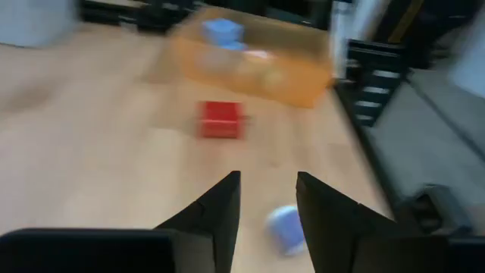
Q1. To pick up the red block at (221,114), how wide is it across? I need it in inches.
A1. 1.8

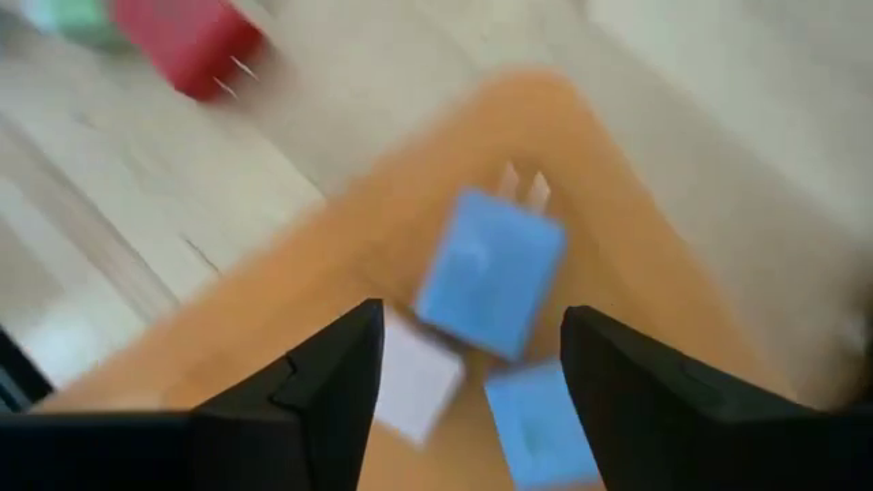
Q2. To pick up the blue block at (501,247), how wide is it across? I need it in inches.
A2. 1.8

